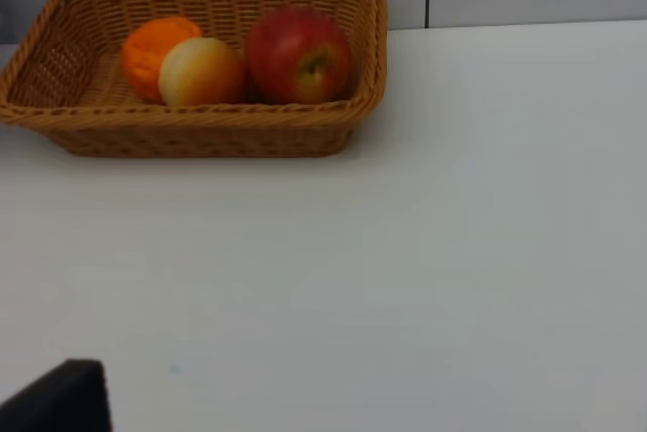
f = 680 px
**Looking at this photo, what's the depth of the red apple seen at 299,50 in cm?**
52.5 centimetres

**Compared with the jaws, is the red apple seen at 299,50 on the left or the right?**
left

